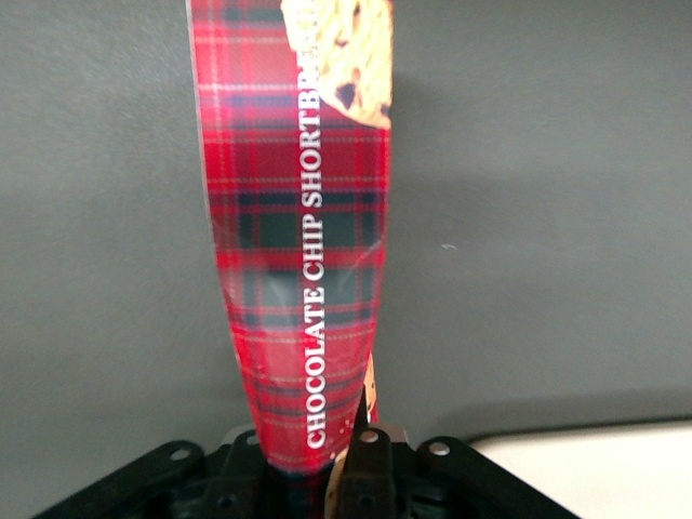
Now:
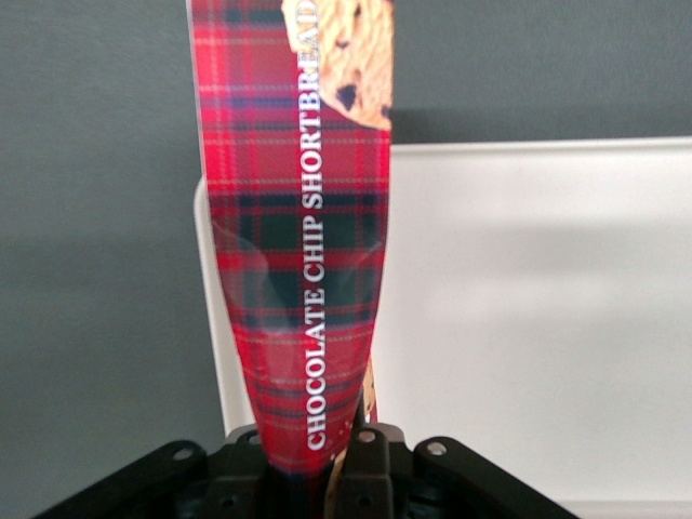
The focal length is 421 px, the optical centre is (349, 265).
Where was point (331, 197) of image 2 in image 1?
moved
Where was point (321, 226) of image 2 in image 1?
moved
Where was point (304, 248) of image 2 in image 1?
moved
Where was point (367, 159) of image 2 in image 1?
moved
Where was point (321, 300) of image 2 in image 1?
moved
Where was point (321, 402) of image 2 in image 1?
moved
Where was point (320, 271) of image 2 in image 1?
moved
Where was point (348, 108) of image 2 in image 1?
moved
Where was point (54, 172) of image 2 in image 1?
hidden
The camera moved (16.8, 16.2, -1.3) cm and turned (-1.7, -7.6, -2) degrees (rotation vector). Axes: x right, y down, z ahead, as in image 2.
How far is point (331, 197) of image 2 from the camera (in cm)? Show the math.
Same point in image 1: it moved, so can't triangulate
Estimated depth ≈ 7.3 cm
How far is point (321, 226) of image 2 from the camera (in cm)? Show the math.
Same point in image 1: it moved, so can't triangulate
Estimated depth ≈ 7.4 cm
